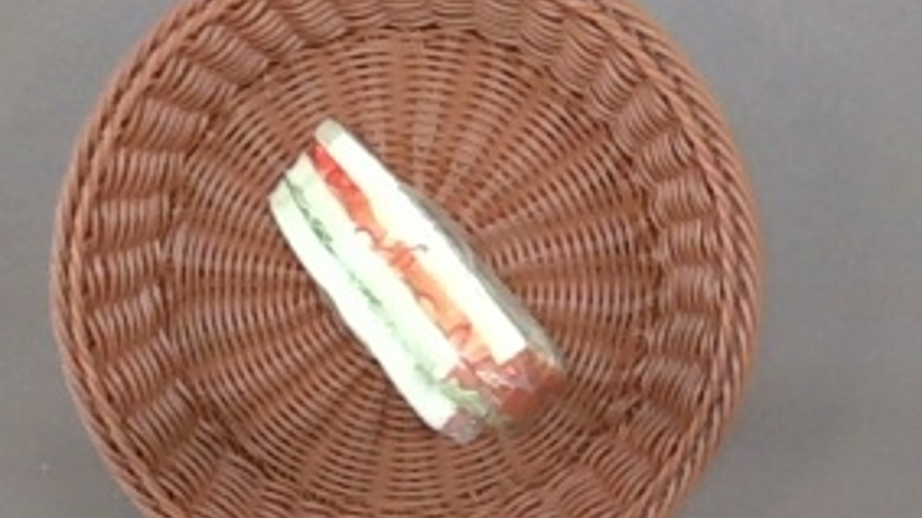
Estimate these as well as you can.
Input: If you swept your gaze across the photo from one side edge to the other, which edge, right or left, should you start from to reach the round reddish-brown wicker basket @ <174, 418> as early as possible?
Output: left
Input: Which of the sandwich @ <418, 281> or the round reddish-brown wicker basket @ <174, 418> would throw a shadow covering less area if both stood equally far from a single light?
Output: the sandwich
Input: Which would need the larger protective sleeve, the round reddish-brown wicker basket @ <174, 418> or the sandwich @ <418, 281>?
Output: the round reddish-brown wicker basket
